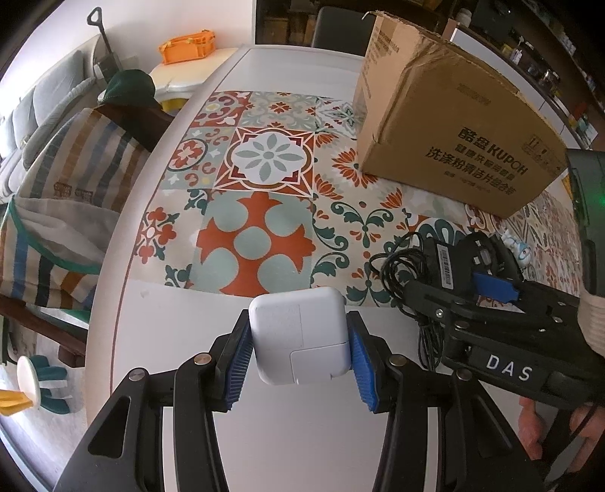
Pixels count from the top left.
I want to know how far the white charger @ (300, 334) is from the camera. Roughly is fine. Spell it out.
Answer: four inches
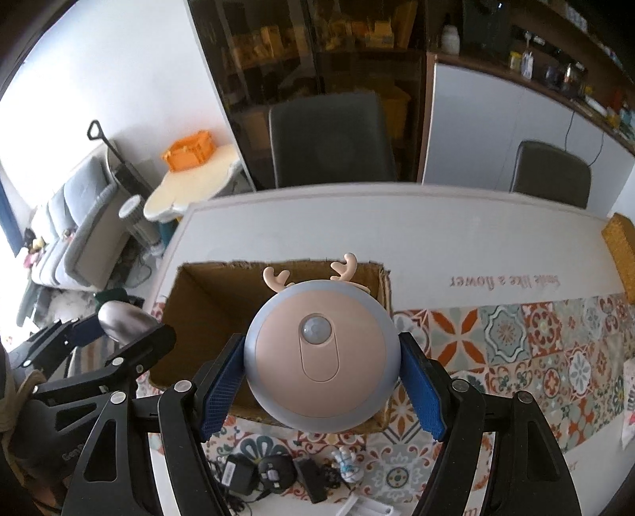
I want to know how far the small figurine @ (347, 464) is from the camera. Roughly is fine. Spell it out.
Answer: nine inches
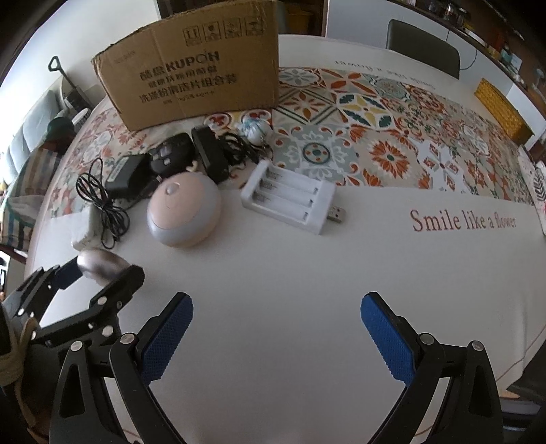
I want to know how far the white tablecloth @ (290, 290) is from the camera. Roughly is fine. Spell it out.
Answer: six inches
